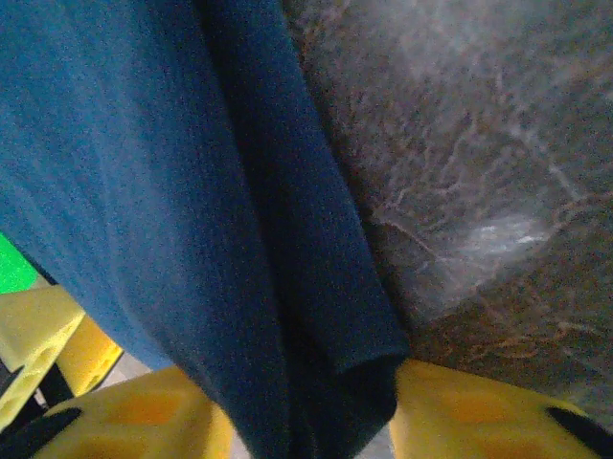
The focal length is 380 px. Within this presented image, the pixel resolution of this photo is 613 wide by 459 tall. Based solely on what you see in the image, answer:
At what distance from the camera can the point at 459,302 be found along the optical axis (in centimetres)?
6.5

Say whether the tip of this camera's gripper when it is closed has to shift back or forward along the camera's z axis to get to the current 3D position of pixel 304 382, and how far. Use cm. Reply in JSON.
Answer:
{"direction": "back", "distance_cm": 2.1}

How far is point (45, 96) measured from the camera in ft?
0.309

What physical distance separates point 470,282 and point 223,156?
44 millimetres

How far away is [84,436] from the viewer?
5.7 centimetres

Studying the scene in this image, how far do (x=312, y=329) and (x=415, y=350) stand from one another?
1.01 inches

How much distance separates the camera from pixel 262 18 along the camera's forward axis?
5.3 cm

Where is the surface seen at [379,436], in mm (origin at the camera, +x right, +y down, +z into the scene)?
(17, 51, 90)

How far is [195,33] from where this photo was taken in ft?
0.174

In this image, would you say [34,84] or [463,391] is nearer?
[463,391]

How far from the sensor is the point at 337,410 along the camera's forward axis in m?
0.074

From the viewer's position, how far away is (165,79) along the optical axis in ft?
0.181

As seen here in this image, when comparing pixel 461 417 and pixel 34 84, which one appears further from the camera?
pixel 34 84

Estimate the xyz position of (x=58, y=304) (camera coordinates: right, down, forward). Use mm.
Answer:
(-116, 36, 171)

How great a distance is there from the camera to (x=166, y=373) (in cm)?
7.7

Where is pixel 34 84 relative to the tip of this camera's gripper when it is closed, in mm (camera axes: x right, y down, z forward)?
(-70, -71, 1)

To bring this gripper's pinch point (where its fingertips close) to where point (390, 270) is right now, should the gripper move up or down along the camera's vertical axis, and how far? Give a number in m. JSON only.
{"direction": "up", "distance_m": 0.027}

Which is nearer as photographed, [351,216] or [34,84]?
[351,216]

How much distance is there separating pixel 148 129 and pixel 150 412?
5.1cm

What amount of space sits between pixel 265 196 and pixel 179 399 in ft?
0.135

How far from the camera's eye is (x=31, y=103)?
10.0 centimetres

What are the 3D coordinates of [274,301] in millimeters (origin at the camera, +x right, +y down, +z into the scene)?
(-6, 13, 66)

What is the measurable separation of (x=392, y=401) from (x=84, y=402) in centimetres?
5.7

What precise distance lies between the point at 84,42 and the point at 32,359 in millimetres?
148

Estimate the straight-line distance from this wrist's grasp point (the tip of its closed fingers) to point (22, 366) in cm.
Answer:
13.5
